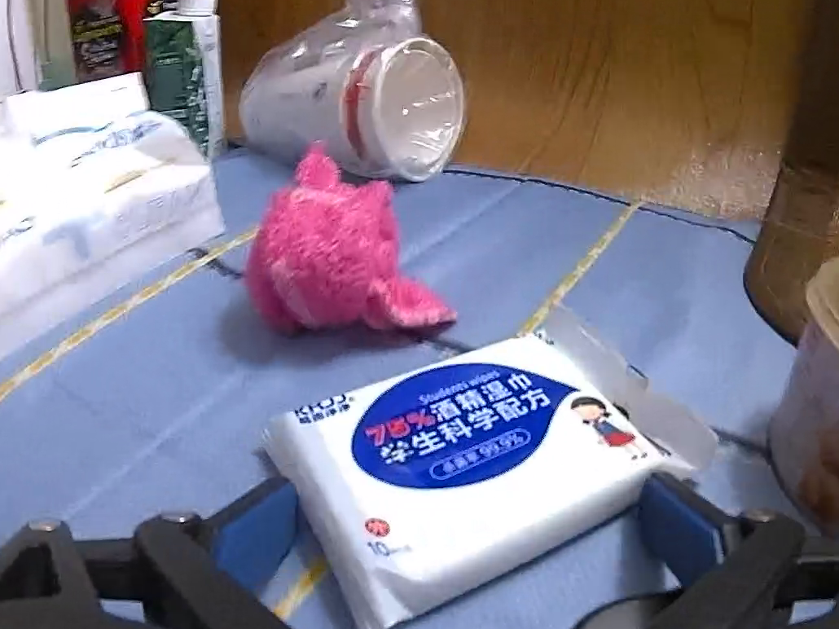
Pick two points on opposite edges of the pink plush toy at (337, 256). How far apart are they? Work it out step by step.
Physical size ≈ 6.1 cm
Opposite edges: (250, 301), (397, 226)
Size in pixels = √((397 - 250)² + (301 - 226)²) = 165 px
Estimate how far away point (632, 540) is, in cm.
14.6
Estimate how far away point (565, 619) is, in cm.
13.0
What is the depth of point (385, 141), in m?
0.335
